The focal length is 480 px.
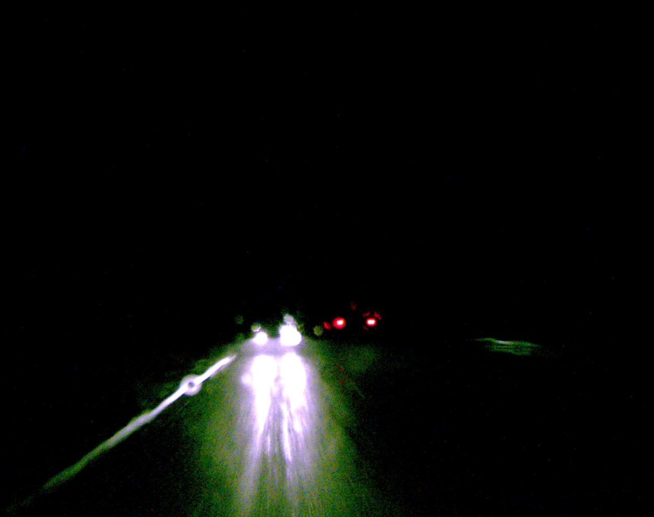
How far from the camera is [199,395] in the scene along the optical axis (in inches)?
410

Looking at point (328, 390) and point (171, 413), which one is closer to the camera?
point (171, 413)

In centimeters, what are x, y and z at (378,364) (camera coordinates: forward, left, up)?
(1589, -172, -353)

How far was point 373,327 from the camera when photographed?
75.0 feet

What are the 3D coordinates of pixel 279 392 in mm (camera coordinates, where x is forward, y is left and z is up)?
(10312, 1030, -2962)

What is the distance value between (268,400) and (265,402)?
151mm

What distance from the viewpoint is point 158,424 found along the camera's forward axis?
292 inches

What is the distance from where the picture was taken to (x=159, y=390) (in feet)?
32.0

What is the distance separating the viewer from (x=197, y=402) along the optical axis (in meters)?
9.58

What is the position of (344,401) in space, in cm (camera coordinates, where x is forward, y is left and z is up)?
(909, -36, -275)

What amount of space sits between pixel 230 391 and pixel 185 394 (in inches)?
41.6

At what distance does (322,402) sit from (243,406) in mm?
1563

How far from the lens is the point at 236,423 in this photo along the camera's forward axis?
7.45 meters

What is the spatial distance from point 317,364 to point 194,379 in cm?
518

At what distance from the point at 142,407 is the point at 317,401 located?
336 centimetres

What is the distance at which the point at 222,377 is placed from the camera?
543 inches

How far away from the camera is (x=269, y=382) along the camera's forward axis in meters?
12.1

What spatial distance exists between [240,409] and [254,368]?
7.93 metres

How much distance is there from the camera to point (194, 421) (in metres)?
7.58
